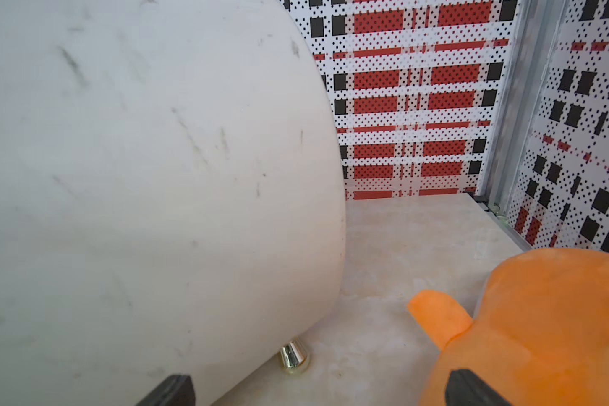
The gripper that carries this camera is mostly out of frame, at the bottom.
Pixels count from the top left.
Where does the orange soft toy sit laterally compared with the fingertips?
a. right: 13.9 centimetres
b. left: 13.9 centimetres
a

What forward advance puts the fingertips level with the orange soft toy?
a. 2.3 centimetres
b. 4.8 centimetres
b

